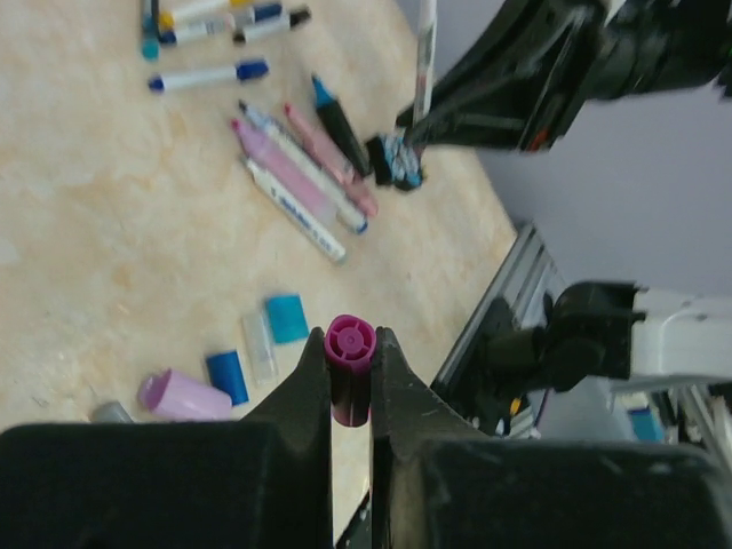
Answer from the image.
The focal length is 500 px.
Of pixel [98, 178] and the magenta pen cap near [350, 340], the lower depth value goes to the magenta pen cap near [350, 340].
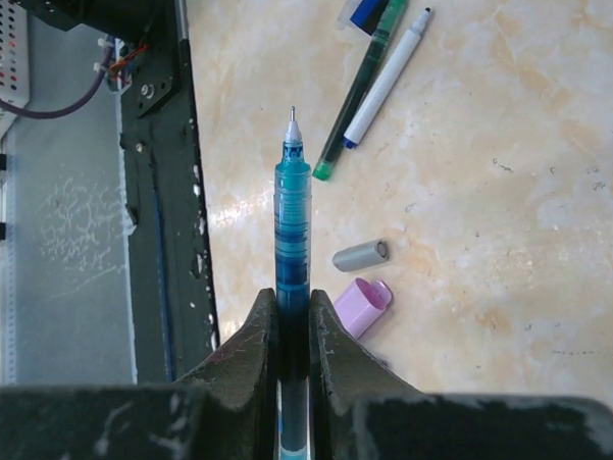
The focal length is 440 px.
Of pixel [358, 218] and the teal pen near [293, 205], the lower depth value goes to the teal pen near [293, 205].
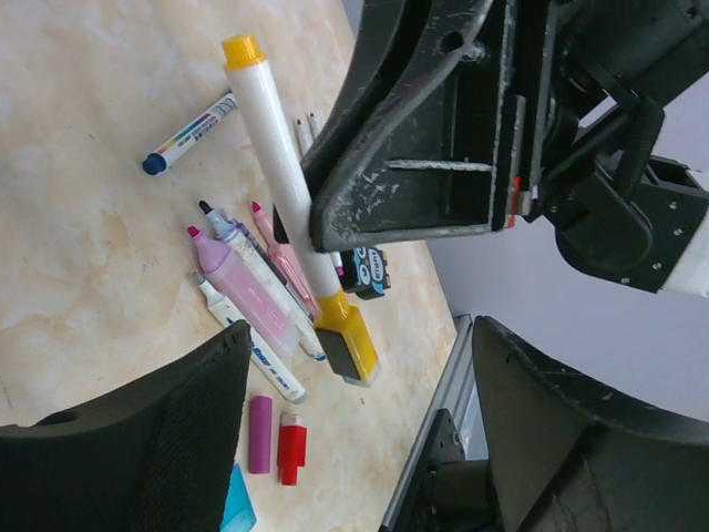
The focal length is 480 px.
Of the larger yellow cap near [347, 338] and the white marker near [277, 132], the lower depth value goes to the white marker.
